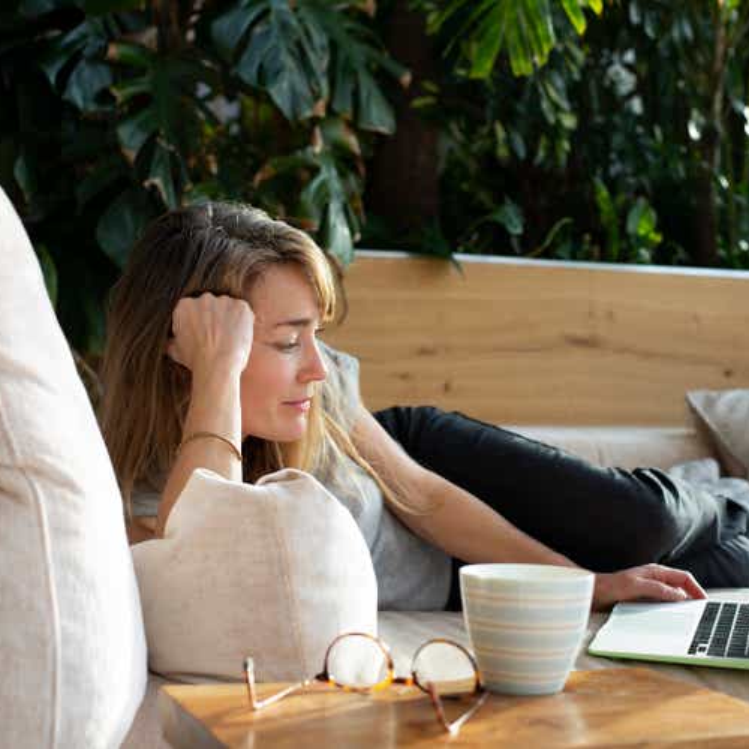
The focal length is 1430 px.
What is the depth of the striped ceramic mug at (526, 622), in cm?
96.1
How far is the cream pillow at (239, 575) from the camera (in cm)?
118.1
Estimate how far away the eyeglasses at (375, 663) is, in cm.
103.3
